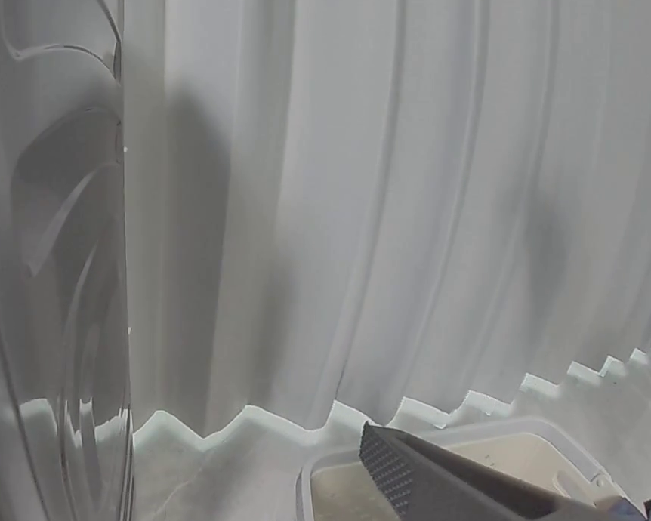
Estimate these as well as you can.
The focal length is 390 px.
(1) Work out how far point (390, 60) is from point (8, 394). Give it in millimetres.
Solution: Roughly 646 mm
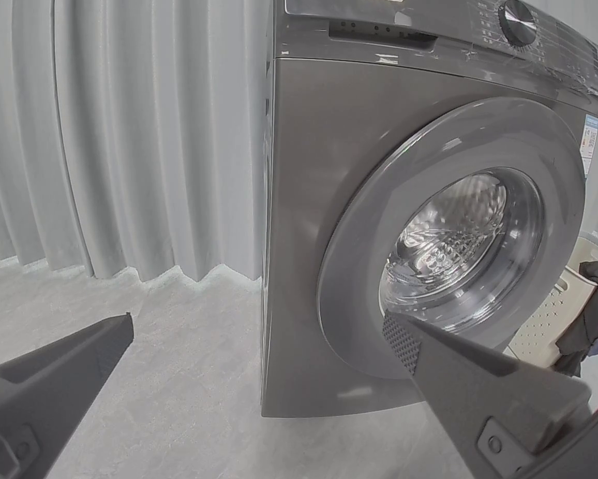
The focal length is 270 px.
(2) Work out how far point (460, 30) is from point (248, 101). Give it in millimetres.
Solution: Roughly 587 mm
